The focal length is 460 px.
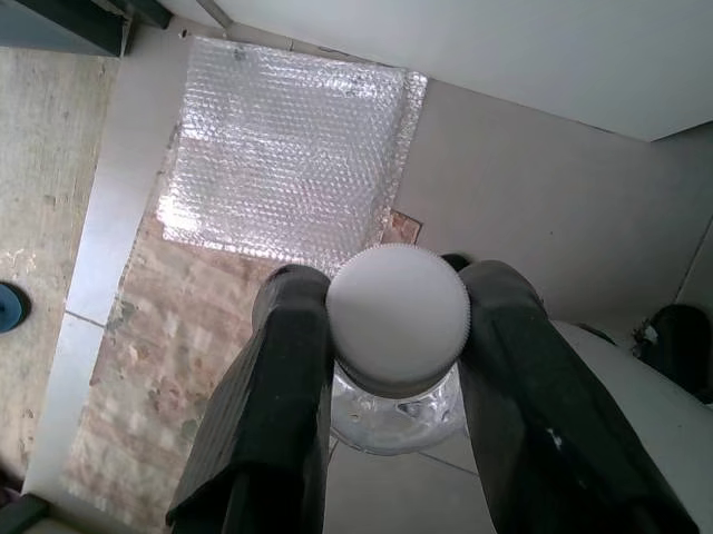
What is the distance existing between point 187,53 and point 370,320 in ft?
2.22

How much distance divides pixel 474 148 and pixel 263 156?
11.15 inches

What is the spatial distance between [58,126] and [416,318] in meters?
0.89

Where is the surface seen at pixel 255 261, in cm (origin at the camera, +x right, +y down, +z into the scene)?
(-15.0, -0.4, 64.4)

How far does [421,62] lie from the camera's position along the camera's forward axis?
54.8 cm

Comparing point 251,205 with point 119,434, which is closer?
point 251,205

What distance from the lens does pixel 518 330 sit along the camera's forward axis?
0.07m

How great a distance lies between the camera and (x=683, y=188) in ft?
1.84

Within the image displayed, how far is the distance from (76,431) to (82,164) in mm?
450

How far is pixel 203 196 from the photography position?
0.65 meters

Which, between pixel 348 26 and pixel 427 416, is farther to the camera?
pixel 348 26

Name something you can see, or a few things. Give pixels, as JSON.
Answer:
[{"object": "clear bottle", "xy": [394, 405]}]

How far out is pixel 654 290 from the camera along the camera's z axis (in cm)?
57.9

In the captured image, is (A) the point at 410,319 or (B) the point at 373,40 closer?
(A) the point at 410,319

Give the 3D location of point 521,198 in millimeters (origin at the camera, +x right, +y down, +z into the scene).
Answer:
(210, -87, 590)

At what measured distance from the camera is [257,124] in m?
0.62

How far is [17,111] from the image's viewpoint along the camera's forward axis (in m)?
0.76

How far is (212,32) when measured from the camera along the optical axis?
24.44 inches
